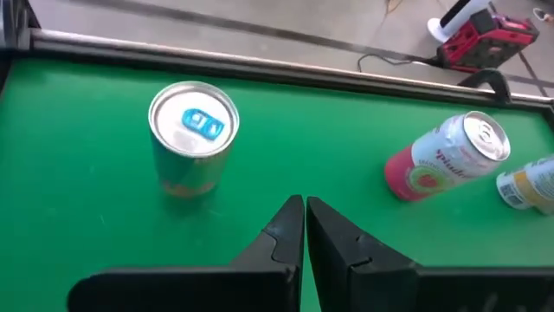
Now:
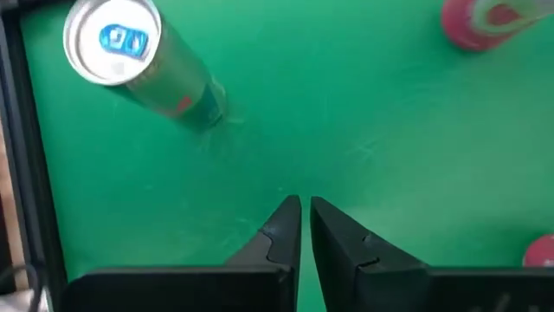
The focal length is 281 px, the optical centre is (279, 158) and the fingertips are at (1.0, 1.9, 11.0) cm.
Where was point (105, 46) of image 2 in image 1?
[185, 123]
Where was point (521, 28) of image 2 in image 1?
[435, 192]
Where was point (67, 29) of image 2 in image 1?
[157, 98]
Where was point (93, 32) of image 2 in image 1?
[176, 108]
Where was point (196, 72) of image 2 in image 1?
[224, 164]
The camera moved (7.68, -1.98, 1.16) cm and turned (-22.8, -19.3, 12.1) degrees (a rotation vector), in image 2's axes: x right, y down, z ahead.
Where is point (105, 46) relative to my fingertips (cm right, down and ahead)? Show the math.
Match in image 1: (185, 123)
Lens distortion: small
With the camera's turn undone = (185, 123) rotated by (22.8, 19.3, -12.1) degrees = (260, 16)
Disparity in x = 260 - 105 = 155 px
Pixels from centre = 260 - 279 = -19 px
Depth = (focal length · move right - pixels from centre · move ahead) / disparity = (281 · 7.68 - (-19) · 1.16) / 155 = (2158.08 - (-22.04)) / 155 = 2180.12 / 155 = 14.1 cm
Right of the camera ≈ -8.9 cm
Down from the camera ≈ -5.7 cm
From the fingertips = (right, down, depth) - fingertips = (-8.9, -5.7, 14.1) - (1.0, 1.9, 11.0) = (-9.9, -7.6, 3.1) cm
Is that point where the fingertips would close? no
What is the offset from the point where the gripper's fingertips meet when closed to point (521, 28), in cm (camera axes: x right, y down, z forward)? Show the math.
Match in image 1: (435, 192)
Lens distortion: small
With the camera's turn undone = (435, 192) rotated by (22.8, 19.3, -12.1) degrees = (605, 8)
Disparity in x = 605 - 521 = 84 px
Pixels from centre = 605 - 279 = 326 px
Depth = (focal length · move right - pixels from centre · move ahead) / disparity = (281 · 7.68 - 326 · 1.16) / 84 = (2158.08 - 378.16) / 84 = 1779.92 / 84 = 21.2 cm
Right of the camera ≈ 18.5 cm
Down from the camera ≈ -10.0 cm
From the fingertips = (right, down, depth) - fingertips = (18.5, -10.0, 21.2) - (1.0, 1.9, 11.0) = (17.5, -11.9, 10.2) cm
Is that point where the fingertips would close? no
